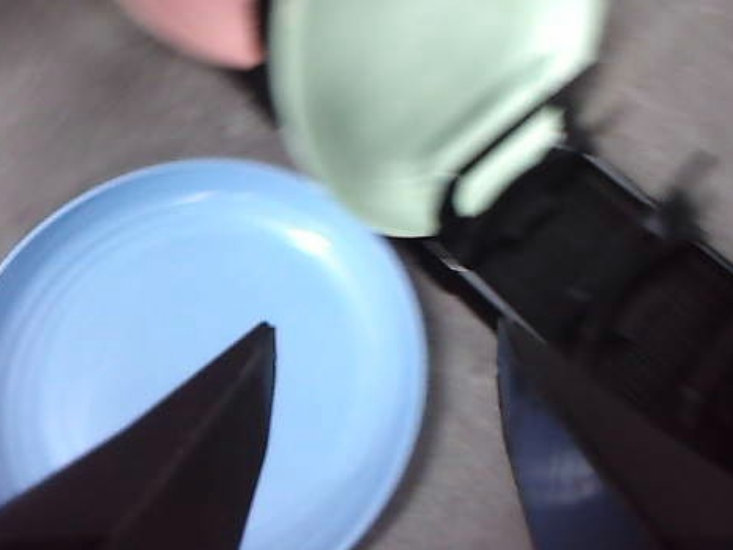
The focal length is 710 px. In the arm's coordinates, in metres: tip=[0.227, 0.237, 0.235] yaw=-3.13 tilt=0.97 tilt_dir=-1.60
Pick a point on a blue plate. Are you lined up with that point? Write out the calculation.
Blue plate: pixel (163, 263)
Where the gripper would land if lowered straight down: (349, 521)
Offset right in the image ≈ -0.094 m
Offset up in the image ≈ 0.111 m
Image right, in the arm's axes = (cos(yaw), sin(yaw)) = (cos(-3.13), sin(-3.13)) = (-1.000, -0.012)
Image up, in the arm's axes = (-sin(yaw), cos(yaw)) = (0.012, -1.000)
Move = offset right * image right + offset up * image up = -0.094 * (-1.000, -0.012) + 0.111 * (0.012, -1.000) = (0.095, -0.110) m
New position = tip + move = (0.227, 0.237) + (0.095, -0.110) = (0.322, 0.127) m
Distance to move = sqrt(0.095^2 + (-0.110)^2) = 0.145 m
Lined up (within 0.02 m)? 0.145 >= 0.02, so no
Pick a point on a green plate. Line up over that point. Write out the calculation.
Green plate: pixel (440, 3)
Where the gripper would land if lowered straight down: (349, 521)
Offset right in the image ≈ 0.033 m
Offset up in the image ≈ 0.216 m
Image right, in the arm's axes = (cos(yaw), sin(yaw)) = (cos(-3.13), sin(-3.13)) = (-1.000, -0.012)
Image up, in the arm's axes = (-sin(yaw), cos(yaw)) = (0.012, -1.000)
Move = offset right * image right + offset up * image up = 0.033 * (-1.000, -0.012) + 0.216 * (0.012, -1.000) = (-0.030, -0.216) m
New position = tip + move = (0.227, 0.237) + (-0.030, -0.216) = (0.197, 0.021) m
Distance to move = sqrt((-0.030)^2 + (-0.216)^2) = 0.218 m
Lined up already (within 0.02 m)? 0.218 >= 0.02, so no
